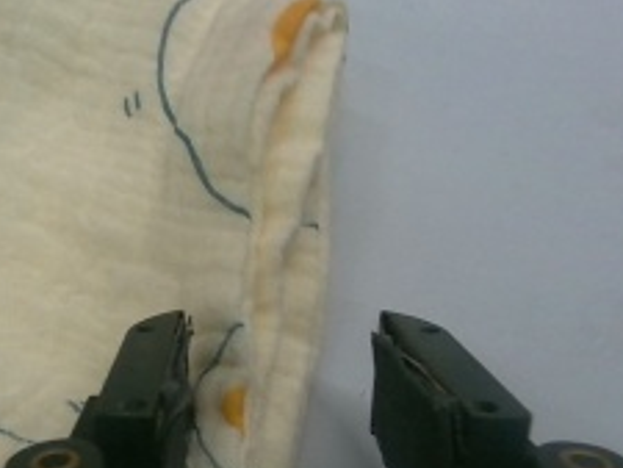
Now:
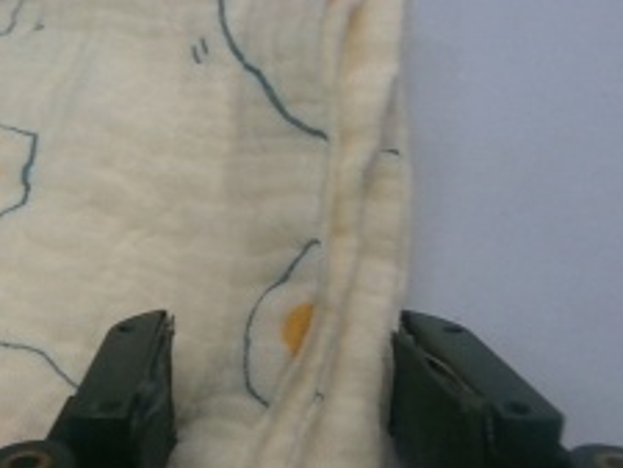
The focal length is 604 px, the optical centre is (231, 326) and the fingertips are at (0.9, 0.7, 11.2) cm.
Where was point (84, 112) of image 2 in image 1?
[5, 160]
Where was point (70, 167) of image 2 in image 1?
out of view
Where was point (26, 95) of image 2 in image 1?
out of view
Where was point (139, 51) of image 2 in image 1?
[68, 90]
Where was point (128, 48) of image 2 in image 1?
[55, 85]
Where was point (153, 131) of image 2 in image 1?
[76, 183]
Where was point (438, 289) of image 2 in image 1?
[344, 368]
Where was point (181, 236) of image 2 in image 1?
[107, 297]
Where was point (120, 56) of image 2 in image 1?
[46, 97]
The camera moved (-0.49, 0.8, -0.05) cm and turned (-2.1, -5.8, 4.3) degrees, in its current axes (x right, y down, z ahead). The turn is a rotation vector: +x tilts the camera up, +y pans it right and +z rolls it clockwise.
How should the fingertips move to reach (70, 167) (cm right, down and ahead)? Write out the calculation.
Match in image 1: out of view, so can't triangulate
Depth by eye ≈ 12.3 cm
Right of the camera = (x - centre x) × depth / focal length = (70 - 231) × 12.3 / 604 = -3.3 cm
Down from the camera = (y - centre y) × depth / focal length = (167 - 326) × 12.3 / 604 = -3.2 cm
From the fingertips = (right, down, depth) - fingertips = (-3.3, -3.2, 12.3) - (0.9, 0.7, 11.2) = (-4.2, -3.9, 1.1) cm
Between the fingers? no
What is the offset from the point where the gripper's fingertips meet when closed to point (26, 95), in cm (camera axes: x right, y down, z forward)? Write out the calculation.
Match in image 1: out of view, so can't triangulate
Depth by eye ≈ 13.3 cm
Right of the camera = (x - centre x) × depth / focal length = (26 - 231) × 13.3 / 604 = -4.5 cm
Down from the camera = (y - centre y) × depth / focal length = (95 - 326) × 13.3 / 604 = -5.1 cm
From the fingertips = (right, down, depth) - fingertips = (-4.5, -5.1, 13.3) - (0.9, 0.7, 11.2) = (-5.4, -5.8, 2.1) cm
Between the fingers? no
